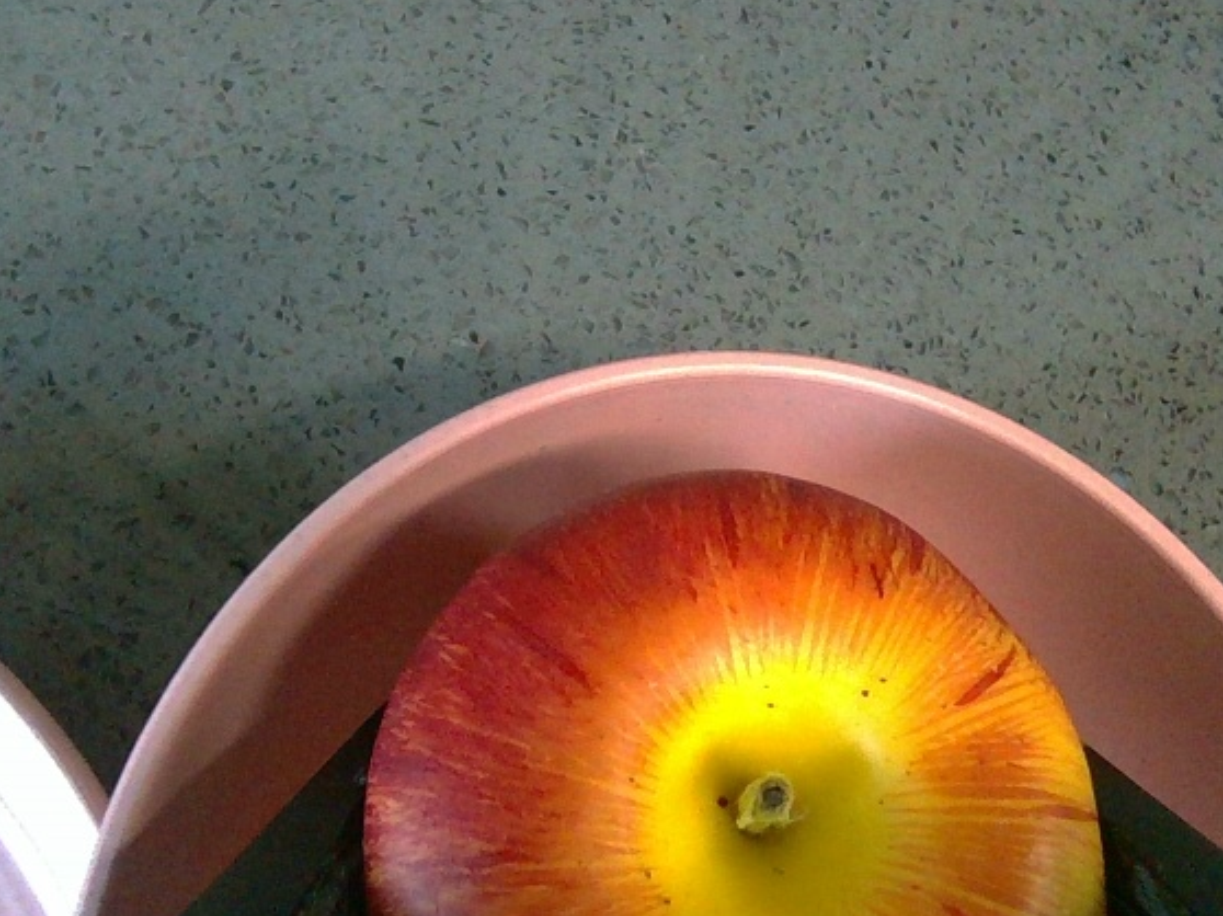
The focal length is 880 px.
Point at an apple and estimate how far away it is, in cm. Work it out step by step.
Location: (728, 772)
Opposite edges: (373, 756), (1083, 756)
Apparent size = 1083 - 373 = 710 px
Real size ≈ 6.1 cm
Distance = focal length × real size / apparent size = 880 × 6.1 / 710 = 7.6 cm
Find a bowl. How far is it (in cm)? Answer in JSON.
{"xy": [1182, 691], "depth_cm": 10.7}
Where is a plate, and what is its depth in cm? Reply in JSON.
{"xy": [7, 800], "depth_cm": 11.3}
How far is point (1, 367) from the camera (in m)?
0.149
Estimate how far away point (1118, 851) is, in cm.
7.2
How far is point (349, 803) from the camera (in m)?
0.075
